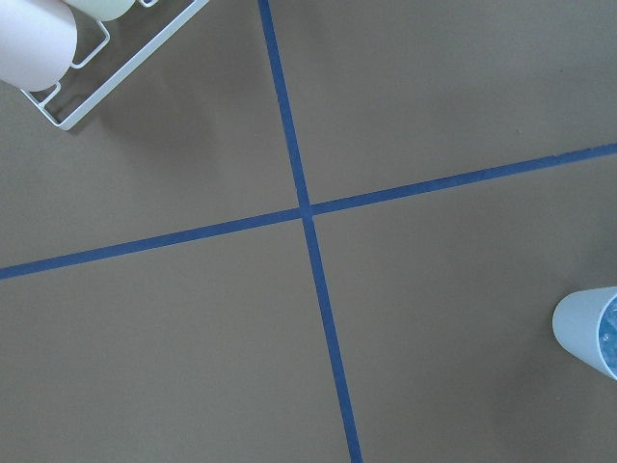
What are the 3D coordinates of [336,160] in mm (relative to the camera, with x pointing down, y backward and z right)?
(-67, -411, 26)

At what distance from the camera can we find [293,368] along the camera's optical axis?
401 mm

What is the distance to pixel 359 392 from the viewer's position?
15.71 inches

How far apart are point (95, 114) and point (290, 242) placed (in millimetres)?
218

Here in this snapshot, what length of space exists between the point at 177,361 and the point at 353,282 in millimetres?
173

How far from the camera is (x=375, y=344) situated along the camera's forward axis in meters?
0.401

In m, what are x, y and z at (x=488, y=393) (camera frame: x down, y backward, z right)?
(0.141, -0.397, 0.159)

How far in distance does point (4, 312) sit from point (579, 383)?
0.523 meters

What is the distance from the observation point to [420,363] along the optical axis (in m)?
0.400

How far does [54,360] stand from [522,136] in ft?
1.547

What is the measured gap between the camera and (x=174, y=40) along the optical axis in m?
0.421

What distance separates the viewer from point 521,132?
1.345 feet

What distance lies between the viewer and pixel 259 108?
0.416 meters

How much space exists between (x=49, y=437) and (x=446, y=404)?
0.357 m

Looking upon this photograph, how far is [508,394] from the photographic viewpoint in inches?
15.62

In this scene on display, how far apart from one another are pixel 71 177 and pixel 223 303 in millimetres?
183

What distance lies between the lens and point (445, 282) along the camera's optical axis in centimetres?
40.3

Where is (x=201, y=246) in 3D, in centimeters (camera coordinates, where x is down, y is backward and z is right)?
(1.1, -40.9, -9.9)
